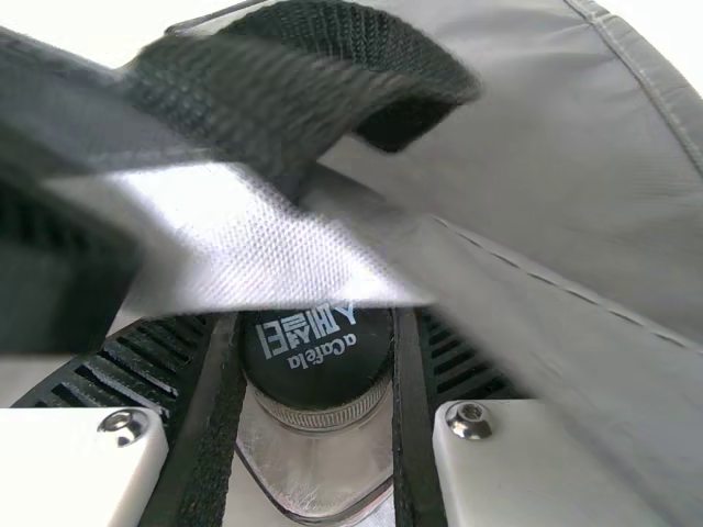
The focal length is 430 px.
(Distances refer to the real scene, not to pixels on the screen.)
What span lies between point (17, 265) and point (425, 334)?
0.246 ft

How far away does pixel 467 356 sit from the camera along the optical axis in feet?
0.290

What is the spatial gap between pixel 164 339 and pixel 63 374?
0.061ft

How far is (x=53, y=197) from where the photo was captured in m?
0.078

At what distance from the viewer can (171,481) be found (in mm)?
62

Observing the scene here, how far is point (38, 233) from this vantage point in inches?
2.76

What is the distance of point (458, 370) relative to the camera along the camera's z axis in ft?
0.271

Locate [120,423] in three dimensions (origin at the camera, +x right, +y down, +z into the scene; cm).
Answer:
(-3.4, 2.4, 6.3)

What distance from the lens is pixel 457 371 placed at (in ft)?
0.270

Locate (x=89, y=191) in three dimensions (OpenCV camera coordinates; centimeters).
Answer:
(-4.9, -1.3, 8.0)

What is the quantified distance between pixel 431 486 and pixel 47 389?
0.066 m

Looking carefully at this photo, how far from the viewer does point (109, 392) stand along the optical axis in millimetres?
76

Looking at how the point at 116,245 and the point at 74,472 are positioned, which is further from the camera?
the point at 116,245

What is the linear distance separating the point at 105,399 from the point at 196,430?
19 millimetres

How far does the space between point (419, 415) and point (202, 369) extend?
0.137ft

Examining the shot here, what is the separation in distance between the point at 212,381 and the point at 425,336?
44 millimetres

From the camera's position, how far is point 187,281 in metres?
0.085

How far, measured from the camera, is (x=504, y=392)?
79 mm

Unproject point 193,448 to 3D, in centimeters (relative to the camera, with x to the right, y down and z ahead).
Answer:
(-2.5, 2.9, 6.7)
